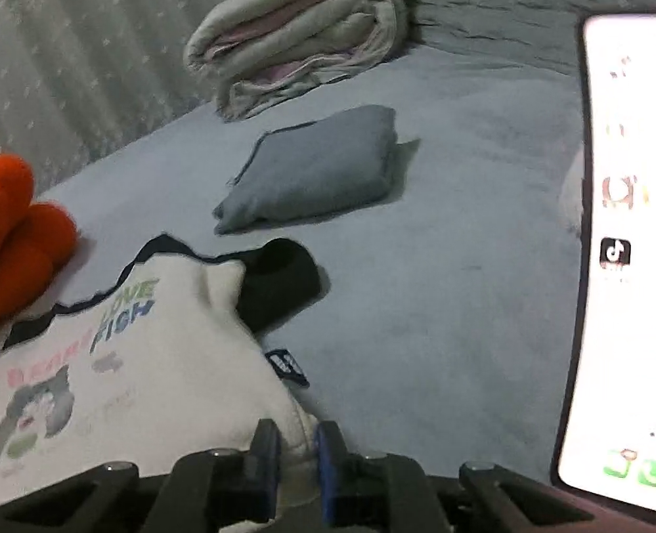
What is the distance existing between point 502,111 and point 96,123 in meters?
2.307

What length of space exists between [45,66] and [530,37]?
2394 millimetres

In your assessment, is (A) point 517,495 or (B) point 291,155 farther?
(B) point 291,155

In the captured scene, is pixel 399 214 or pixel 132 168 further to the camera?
pixel 132 168

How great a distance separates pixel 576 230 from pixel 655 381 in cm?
22.2

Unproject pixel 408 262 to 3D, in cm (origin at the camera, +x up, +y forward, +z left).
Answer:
(0.4, 37.3, -6.1)

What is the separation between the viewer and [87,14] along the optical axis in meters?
2.015

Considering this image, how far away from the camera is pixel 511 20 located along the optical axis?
27.48 inches

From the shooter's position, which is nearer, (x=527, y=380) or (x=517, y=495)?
(x=517, y=495)

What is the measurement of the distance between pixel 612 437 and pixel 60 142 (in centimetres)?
271.8

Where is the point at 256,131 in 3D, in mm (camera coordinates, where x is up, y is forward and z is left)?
(261, 910, 134)

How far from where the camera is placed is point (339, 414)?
0.885ft

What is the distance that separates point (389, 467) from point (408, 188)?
1.349ft

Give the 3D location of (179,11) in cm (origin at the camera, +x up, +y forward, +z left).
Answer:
(130.6, 214.5, 71.8)

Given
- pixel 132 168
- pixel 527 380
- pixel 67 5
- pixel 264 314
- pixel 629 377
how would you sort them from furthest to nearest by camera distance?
pixel 67 5
pixel 132 168
pixel 264 314
pixel 527 380
pixel 629 377

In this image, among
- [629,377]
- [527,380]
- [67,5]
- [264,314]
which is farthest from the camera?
[67,5]

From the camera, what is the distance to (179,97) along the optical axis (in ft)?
7.654

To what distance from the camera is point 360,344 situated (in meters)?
0.314

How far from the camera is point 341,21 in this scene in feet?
3.252

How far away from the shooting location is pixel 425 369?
0.902 ft

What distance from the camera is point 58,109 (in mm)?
2201

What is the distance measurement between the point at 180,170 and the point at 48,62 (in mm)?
1894

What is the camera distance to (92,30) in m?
2.063
